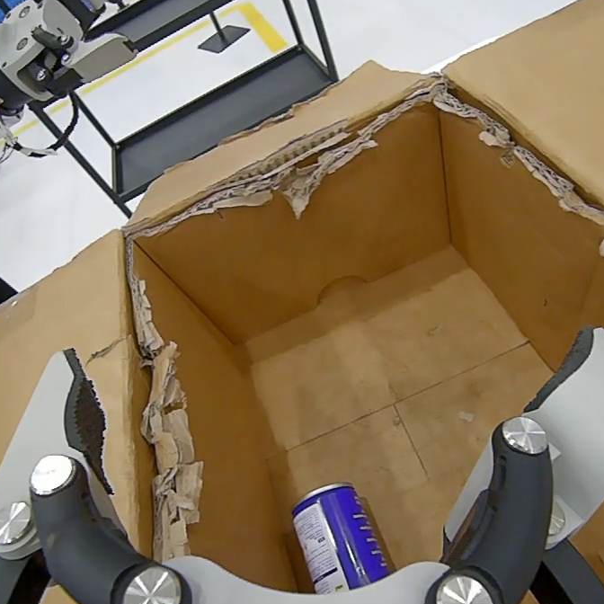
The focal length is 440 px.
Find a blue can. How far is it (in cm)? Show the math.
Position in the image: (341, 533)
Endpoints: (302, 553), (372, 525)
Apparent size = √((372 - 302)² + (553 - 525)²) = 75 px
Physical size ≈ 4.4 cm
Depth = focal length × physical size / apparent size = 440 × 4.4 / 75 = 25.8 cm
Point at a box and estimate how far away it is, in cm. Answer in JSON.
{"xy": [512, 225], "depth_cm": 25.1}
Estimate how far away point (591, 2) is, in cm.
23.4
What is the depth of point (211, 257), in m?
0.312
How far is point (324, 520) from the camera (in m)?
0.255
